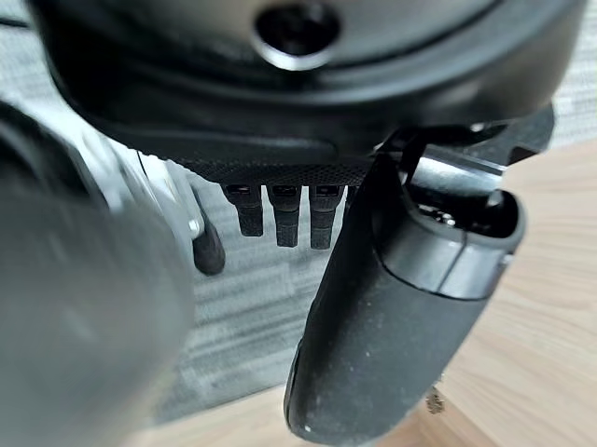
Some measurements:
Q1. Going by depth from the camera, is the spot at (262, 413) the nearer one relative to the spot at (261, 182)?
A1. No

Q2. farther from camera: the spot at (115, 138) or the spot at (168, 432)?
A2. The spot at (168, 432)

Q3. Depth check: which is nearer the camera, the spot at (201, 154) or the spot at (507, 419)?
A3. The spot at (201, 154)

Q4. How far away does the spot at (234, 366) sit from the point where this was shot (m)?
A4. Approximately 0.590 m

Q5. The spot at (201, 154) to the spot at (261, 182), how far (m)?
A5. Approximately 0.048 m

